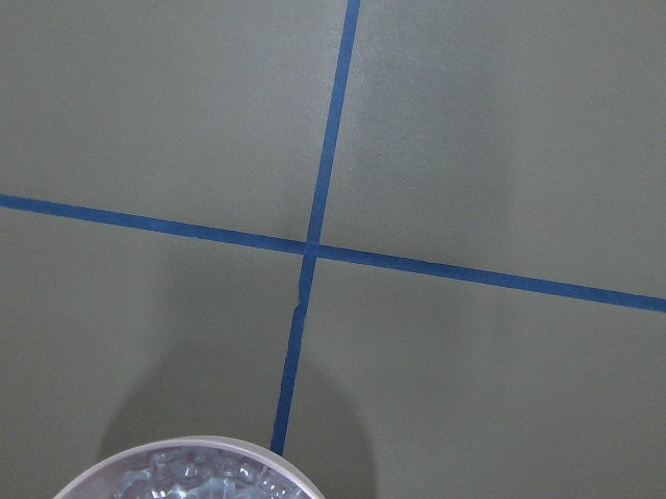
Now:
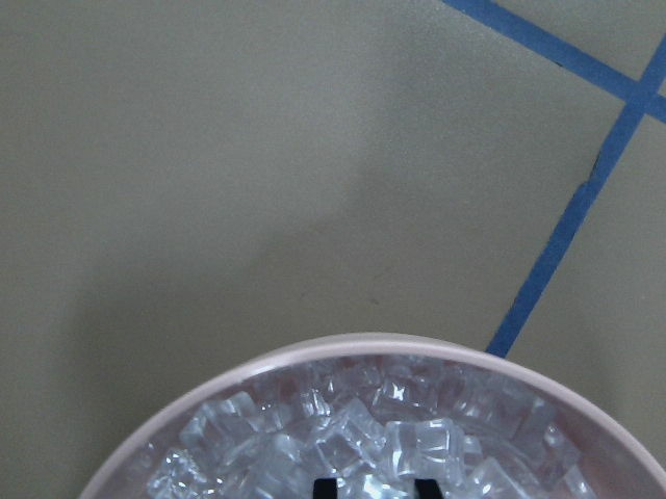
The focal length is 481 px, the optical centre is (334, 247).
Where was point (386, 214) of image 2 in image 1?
[188, 364]
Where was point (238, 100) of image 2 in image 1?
[85, 326]
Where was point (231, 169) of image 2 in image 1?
[91, 368]
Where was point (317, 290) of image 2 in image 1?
[161, 423]
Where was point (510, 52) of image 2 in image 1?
[230, 250]
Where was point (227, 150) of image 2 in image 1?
[85, 357]
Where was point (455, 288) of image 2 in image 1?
[243, 394]
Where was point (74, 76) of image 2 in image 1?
out of view
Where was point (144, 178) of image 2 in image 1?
[41, 389]
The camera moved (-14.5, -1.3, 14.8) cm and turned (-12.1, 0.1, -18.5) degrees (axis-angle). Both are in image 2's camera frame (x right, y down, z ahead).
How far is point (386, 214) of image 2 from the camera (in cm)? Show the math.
In image 1: (188, 364)
Lens distortion: small
With the camera's turn undone = (188, 364) rotated by (12.1, -0.1, 18.5) degrees = (177, 211)
Shift in x = 177 - 386 = -209 px
Pixels from centre = 177 - 334 = -157 px
Depth = (focal length · move right - pixels from centre · move ahead) / shift = (481 · (-14.5) - (-157) · 14.8) / (-209) = (-6974.5 - (-2323.6)) / (-209) = -4650.9 / (-209) = 22.3 cm
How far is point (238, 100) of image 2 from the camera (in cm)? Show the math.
In image 1: (85, 326)
Lens distortion: small
With the camera's turn undone = (85, 326) rotated by (12.1, -0.1, 18.5) degrees = (87, 142)
Shift in x = 87 - 238 = -151 px
Pixels from centre = 87 - 334 = -247 px
Depth = (focal length · move right - pixels from centre · move ahead) / shift = (481 · (-14.5) - (-247) · 14.8) / (-151) = (-6974.5 - (-3655.6)) / (-151) = -3318.9 / (-151) = 22.0 cm
